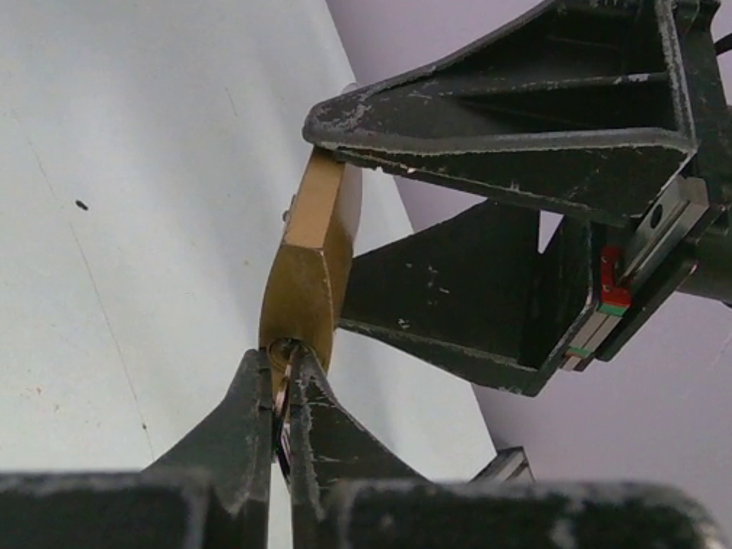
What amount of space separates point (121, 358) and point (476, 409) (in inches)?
17.63

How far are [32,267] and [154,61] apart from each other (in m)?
0.21

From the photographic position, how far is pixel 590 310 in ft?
0.58

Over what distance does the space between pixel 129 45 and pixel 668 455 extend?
2.096 ft

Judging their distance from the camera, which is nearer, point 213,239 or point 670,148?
point 670,148

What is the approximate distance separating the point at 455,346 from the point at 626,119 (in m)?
0.08

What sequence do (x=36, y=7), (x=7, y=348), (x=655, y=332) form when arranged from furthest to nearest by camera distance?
(x=655, y=332) > (x=36, y=7) > (x=7, y=348)

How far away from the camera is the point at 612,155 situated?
0.446ft

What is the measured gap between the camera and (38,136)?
0.34 meters

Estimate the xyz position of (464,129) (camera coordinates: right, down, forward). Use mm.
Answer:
(22, -34, 150)

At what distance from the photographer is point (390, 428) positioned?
0.54m

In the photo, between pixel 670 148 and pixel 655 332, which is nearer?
pixel 670 148

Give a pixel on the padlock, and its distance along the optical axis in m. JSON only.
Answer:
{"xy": [309, 277], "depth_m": 0.137}

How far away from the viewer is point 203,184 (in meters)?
0.45

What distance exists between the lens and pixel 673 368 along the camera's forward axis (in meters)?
0.66

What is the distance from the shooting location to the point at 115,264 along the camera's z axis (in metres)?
0.36

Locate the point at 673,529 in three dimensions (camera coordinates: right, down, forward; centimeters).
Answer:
(1.6, 1.3, 3.4)

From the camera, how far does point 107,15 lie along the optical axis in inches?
16.88
